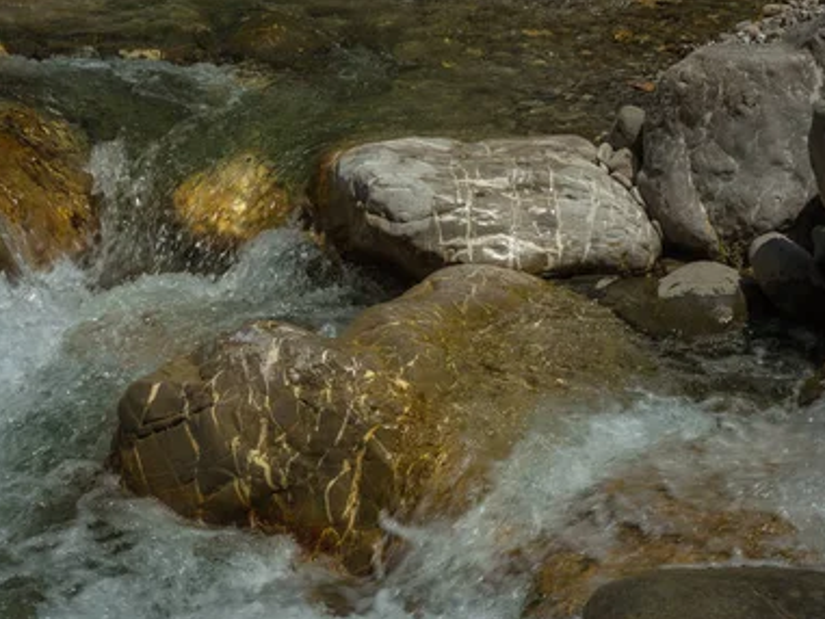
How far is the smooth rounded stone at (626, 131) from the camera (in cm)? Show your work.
Edges: (628, 104), (618, 149)
True size: about 30.7 cm
Size in pixels = sqrt((628 - 618)^2 + (149 - 104)^2) = 46 px
Focal length: about 1360 px
Distance from the camera = focal length * true size / size in pixels = 1360 * 30.7 / 46 = 907.7 cm
